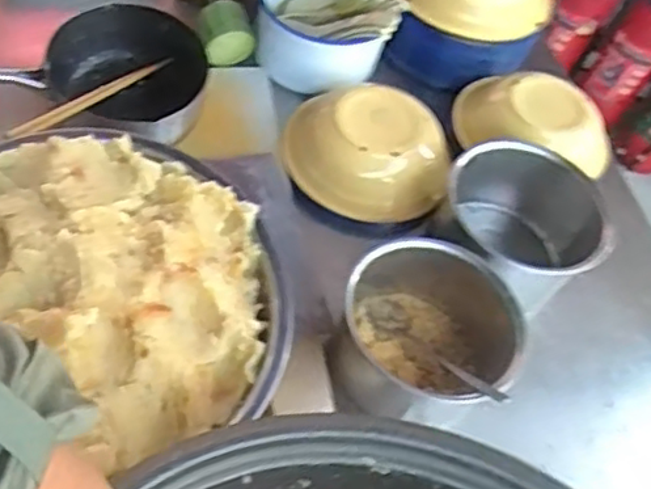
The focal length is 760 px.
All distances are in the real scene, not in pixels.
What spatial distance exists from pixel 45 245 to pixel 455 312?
17.08 inches

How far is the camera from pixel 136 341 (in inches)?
22.09

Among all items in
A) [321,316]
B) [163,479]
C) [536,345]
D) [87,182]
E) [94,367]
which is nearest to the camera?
[163,479]

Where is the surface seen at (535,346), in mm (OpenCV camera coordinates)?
(203, 102, 838)

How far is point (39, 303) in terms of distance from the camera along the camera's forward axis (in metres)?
0.562

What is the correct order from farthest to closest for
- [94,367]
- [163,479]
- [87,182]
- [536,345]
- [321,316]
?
[536,345], [321,316], [87,182], [94,367], [163,479]

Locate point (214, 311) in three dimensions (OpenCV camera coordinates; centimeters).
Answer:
(-9.0, 5.3, 59.7)

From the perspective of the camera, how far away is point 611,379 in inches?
33.32

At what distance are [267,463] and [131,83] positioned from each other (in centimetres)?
49.4

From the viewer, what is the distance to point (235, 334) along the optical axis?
0.596 metres

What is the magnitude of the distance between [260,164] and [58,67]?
25.9cm

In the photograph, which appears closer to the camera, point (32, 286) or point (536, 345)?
point (32, 286)

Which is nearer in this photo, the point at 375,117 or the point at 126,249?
the point at 126,249

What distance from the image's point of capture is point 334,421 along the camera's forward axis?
1.621 ft

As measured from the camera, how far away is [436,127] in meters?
0.882

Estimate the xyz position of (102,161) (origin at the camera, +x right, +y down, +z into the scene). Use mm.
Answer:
(-201, -74, 655)

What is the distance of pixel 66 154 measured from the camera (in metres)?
0.639

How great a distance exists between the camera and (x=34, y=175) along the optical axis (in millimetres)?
616

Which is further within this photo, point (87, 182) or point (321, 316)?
point (321, 316)

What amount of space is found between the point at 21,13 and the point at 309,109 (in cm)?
44.9

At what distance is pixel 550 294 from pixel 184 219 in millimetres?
424

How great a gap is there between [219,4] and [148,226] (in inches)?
15.80

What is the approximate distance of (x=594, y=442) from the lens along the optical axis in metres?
0.813
